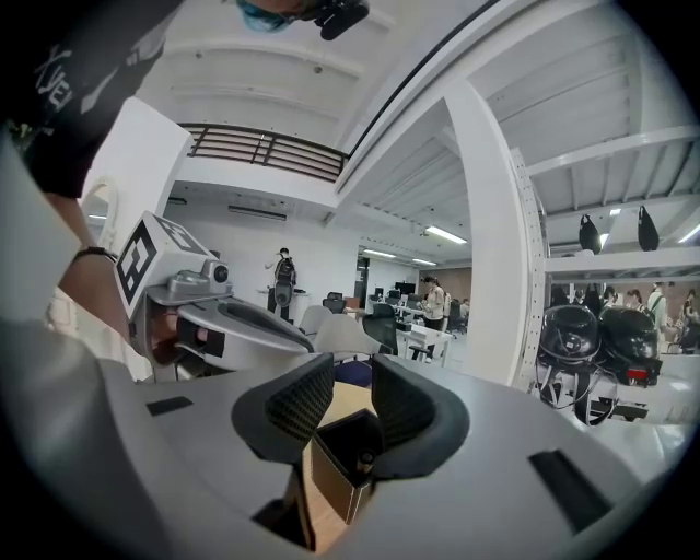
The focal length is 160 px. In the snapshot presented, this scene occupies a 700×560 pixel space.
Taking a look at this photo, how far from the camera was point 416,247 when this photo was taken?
5.160m

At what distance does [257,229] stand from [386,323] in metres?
3.433

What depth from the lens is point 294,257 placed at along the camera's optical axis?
3799 mm

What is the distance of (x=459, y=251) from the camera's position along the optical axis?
473.9 cm

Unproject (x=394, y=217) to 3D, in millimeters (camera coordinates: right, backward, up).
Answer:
(948, -3444, 1334)

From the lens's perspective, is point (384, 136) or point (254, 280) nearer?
point (384, 136)

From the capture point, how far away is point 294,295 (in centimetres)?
360.8

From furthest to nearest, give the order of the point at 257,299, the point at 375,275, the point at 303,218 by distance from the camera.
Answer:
the point at 375,275
the point at 303,218
the point at 257,299

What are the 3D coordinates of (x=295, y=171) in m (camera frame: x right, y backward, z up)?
(-1.020, -2.658, 1.970)

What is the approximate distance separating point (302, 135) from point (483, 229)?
563.7 cm

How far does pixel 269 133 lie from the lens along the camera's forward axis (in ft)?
7.925

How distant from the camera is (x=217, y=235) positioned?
3.045m

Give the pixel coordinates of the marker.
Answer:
[364, 458]

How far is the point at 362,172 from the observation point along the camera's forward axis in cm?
192.1

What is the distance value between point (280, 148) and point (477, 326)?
12.550ft

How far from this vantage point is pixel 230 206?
8.895 ft

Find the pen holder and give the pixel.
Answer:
[327, 481]

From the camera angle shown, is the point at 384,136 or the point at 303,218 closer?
the point at 384,136

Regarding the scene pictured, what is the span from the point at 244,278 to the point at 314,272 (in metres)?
1.633
